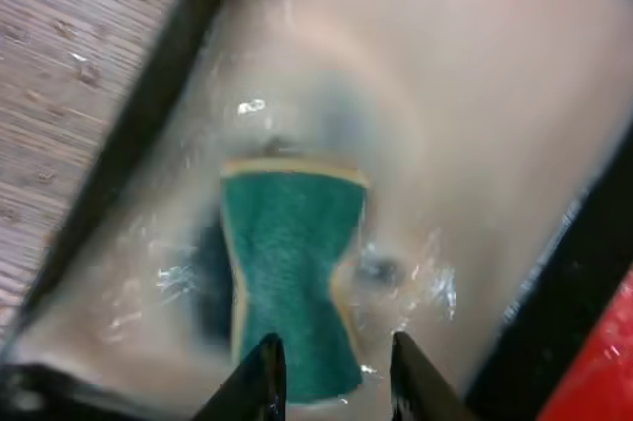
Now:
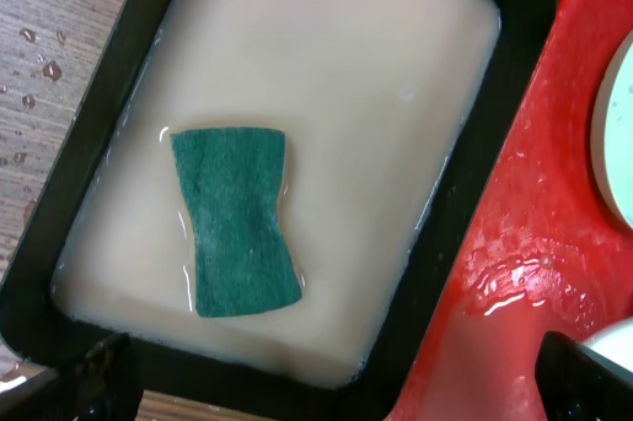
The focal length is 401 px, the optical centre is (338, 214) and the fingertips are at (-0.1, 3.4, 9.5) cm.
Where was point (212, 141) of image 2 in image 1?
[271, 191]
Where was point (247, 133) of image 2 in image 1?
[317, 184]
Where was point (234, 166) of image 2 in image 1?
[294, 224]
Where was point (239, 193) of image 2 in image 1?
[296, 258]
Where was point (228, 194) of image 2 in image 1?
[282, 259]
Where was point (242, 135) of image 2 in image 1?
[310, 187]
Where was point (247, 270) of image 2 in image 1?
[297, 352]
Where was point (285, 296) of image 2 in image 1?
[341, 383]
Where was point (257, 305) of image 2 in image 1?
[306, 391]
